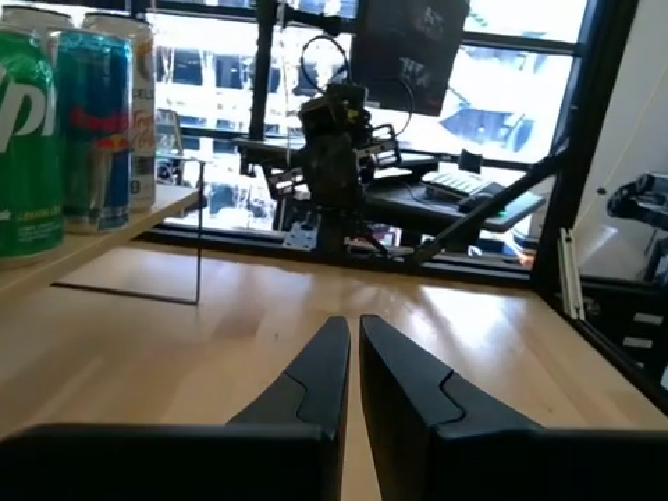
**Camera-to-surface at (311, 288) range in inches? A rough figure will do.**
26 inches.

**Could you estimate how far the surface at (123, 377) is from the camera in inches? A rough figure will do.**
16 inches.

**Looking at this photo, is the surface at (532, 288) or the surface at (405, 416) farther from where the picture was taken?**
The surface at (532, 288).

**Figure out whether the surface at (593, 228) or the surface at (640, 418) is nearer the camera.**
The surface at (640, 418).

**Please compute the straight-line distance between the surface at (593, 228) and the surface at (610, 181). I need it in inches. A rough figure will do.**
15 inches.

**Find the depth of the surface at (610, 181). I need it in inches. A rough figure will do.**
121 inches.

**If I drew a straight line from the surface at (123, 377) to the surface at (405, 416), how long would it be in inches? A rough figure will do.**
16 inches.

